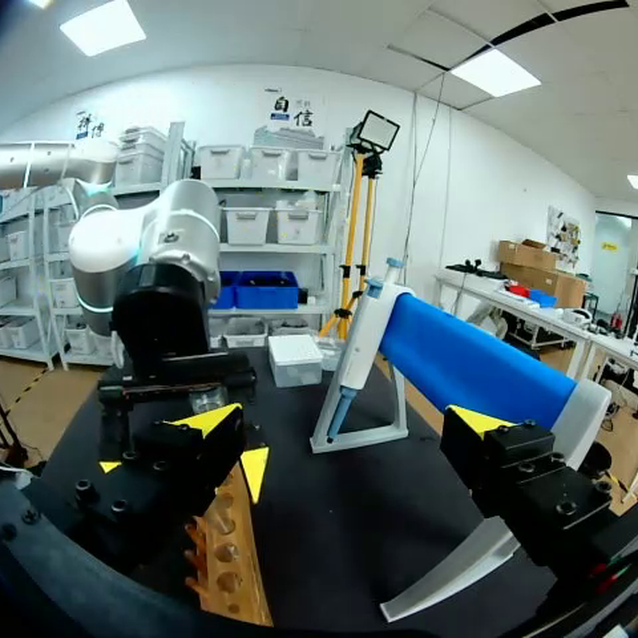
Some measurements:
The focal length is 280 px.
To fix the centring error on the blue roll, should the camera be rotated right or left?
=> Right.
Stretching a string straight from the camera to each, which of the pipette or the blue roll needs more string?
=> The pipette.
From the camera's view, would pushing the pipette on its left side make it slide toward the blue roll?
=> Yes.
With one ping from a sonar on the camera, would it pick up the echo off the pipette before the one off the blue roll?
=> No.
